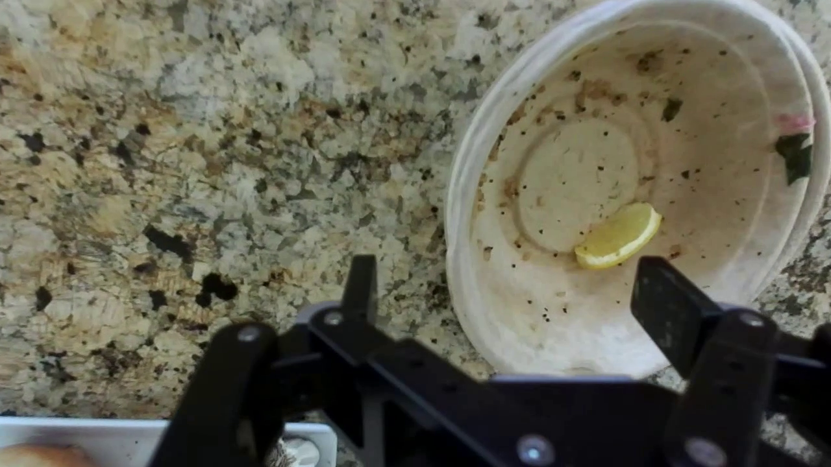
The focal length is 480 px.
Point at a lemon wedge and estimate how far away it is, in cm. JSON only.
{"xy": [617, 237], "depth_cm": 28.9}
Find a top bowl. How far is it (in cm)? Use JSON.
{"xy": [578, 175], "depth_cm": 28.0}
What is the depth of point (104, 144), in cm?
26.9
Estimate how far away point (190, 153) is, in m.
0.275
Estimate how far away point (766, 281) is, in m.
0.269
